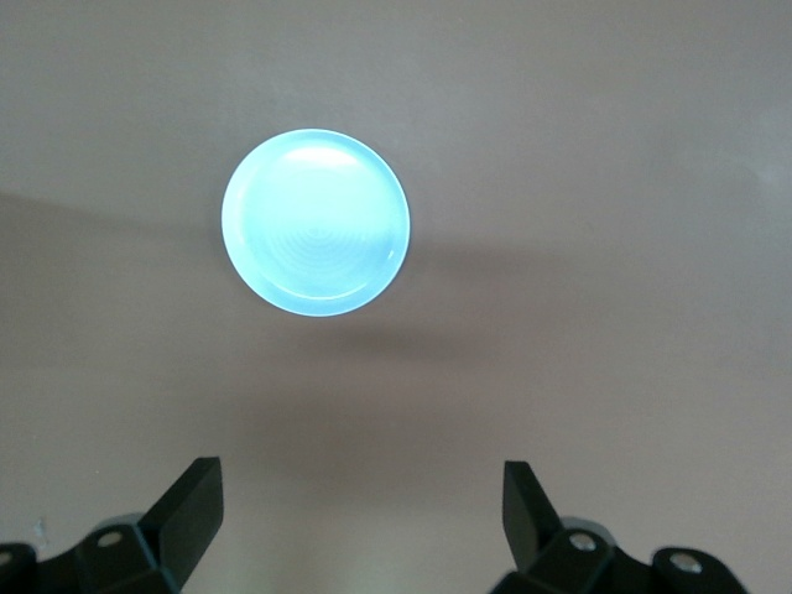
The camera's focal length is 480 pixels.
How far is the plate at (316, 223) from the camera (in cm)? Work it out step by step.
Physical size ≈ 18.8 cm
Edge pixels: (222, 222), (410, 222)
Size in pixels = 410 − 222 = 188 px
Distance from the camera = focal length × physical size / size in pixels = 480 × 18.8 / 188 = 48.0 cm
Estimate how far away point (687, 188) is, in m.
0.501
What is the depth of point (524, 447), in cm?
57.0
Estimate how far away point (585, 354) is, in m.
0.543
